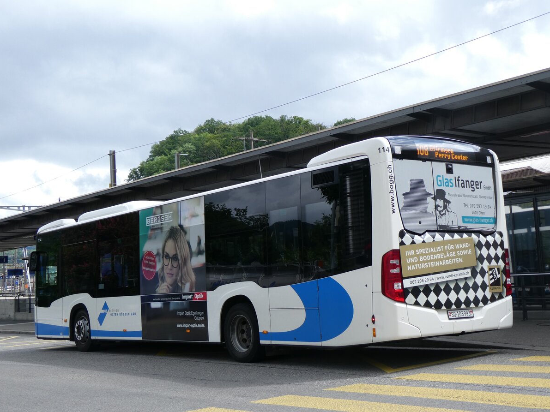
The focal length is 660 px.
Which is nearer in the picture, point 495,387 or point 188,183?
point 495,387

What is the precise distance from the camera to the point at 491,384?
303 inches

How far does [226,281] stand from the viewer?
11.8 m

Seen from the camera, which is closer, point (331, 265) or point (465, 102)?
point (331, 265)

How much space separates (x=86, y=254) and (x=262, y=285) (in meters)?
6.78

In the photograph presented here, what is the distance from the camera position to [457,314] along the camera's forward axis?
9.41 m

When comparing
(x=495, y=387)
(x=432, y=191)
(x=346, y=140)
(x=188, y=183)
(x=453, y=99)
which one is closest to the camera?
(x=495, y=387)

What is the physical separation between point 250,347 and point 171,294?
258 centimetres

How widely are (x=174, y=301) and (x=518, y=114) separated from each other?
843cm

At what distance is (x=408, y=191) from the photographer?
9.30 m

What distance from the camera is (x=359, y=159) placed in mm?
9453

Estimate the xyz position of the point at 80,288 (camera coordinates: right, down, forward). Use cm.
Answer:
(-480, 203, 1628)

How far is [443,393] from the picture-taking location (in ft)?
23.8

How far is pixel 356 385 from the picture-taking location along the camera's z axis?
830 cm

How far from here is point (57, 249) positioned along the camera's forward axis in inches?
680

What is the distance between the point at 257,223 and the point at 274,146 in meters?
8.76

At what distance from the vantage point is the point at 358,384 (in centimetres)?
840

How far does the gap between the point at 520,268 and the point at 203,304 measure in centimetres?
1115

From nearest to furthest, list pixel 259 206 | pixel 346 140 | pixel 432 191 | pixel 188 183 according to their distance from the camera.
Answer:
pixel 432 191, pixel 259 206, pixel 346 140, pixel 188 183

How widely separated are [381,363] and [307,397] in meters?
2.84

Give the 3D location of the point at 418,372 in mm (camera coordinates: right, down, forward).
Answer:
(1952, 2259, 8976)

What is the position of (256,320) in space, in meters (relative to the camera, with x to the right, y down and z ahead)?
(-0.32, 1.93, 11.11)

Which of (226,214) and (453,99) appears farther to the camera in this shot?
(453,99)
